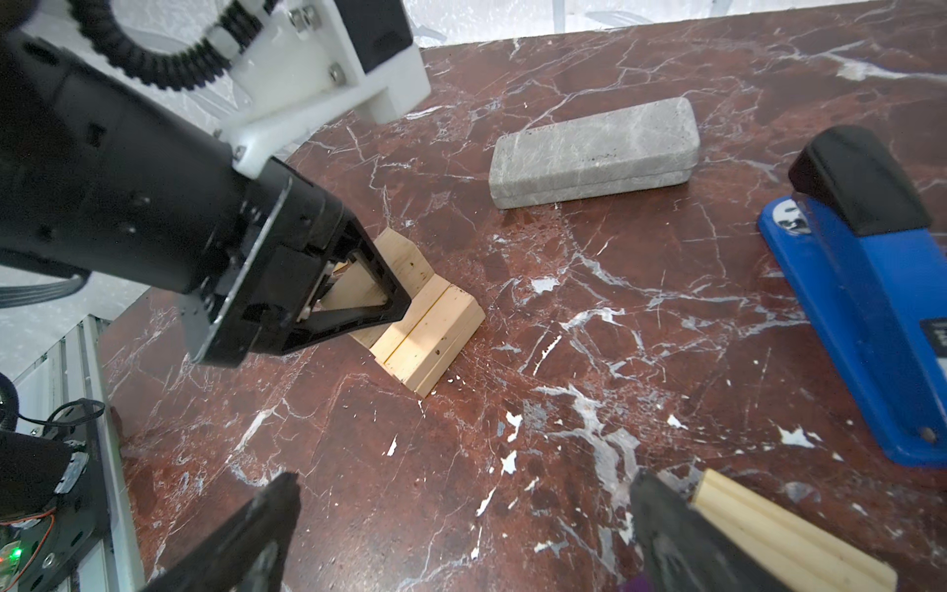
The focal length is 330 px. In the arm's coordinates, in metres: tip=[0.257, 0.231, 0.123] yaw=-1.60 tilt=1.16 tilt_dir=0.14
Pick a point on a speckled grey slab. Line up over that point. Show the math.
Speckled grey slab: at (595, 151)
Where the gripper would land: (533, 531)
Error right in the image ≈ 0.091 m
Error up in the image ≈ 0.234 m
Image right, in the arm's axes = (cos(yaw), sin(yaw)) = (cos(-1.60), sin(-1.60)) = (-0.029, -1.000)
Image up, in the arm's axes = (-sin(yaw), cos(yaw)) = (1.000, -0.029)
Move = error right · image right + error up · image up = 0.091 · (-0.029, -1.000) + 0.234 · (1.000, -0.029) = (0.231, -0.098) m
New position = tip + move = (0.257, 0.231) + (0.231, -0.098) = (0.488, 0.133) m
Distance to move = √(0.231² + (-0.098)²) = 0.251 m
Lined up before the move (within 0.02 m)? 0.251 ≥ 0.02, so no
